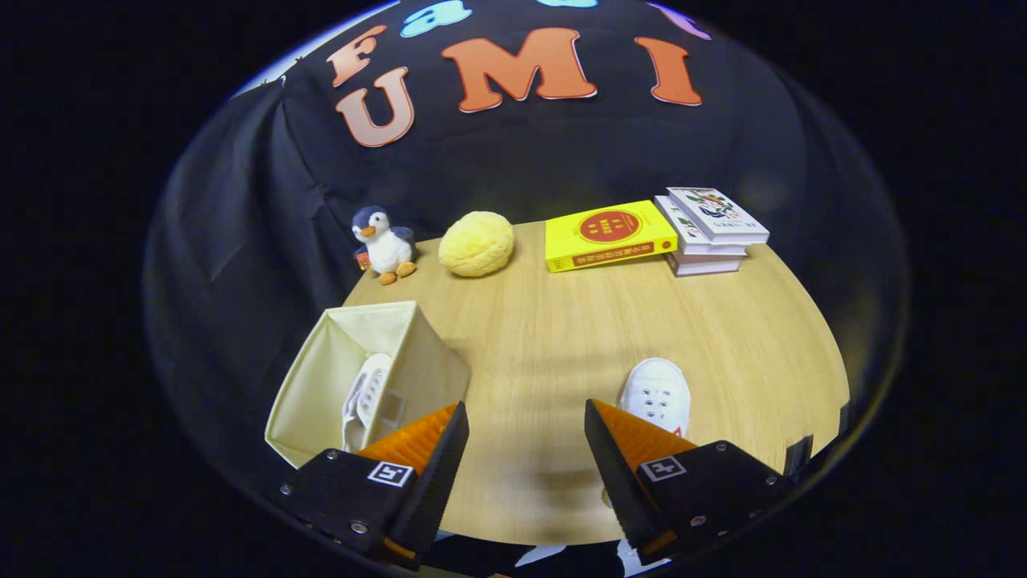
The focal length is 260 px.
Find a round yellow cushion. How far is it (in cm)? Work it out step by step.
Location: (476, 243)
Edge pixels: (439, 244), (514, 244)
Size in pixels = 514 - 439 = 75 px
Physical size ≈ 16.1 cm
Depth = focal length * physical size / size in pixels = 260 * 16.1 / 75 = 55.8 cm
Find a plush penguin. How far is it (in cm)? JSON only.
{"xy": [383, 243], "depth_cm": 59.7}
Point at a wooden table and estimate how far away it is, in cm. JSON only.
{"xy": [562, 321], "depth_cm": 44.3}
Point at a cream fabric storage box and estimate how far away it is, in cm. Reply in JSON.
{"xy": [417, 353], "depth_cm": 26.5}
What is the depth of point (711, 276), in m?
0.437
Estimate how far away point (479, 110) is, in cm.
53.0
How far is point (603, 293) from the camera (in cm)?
47.0
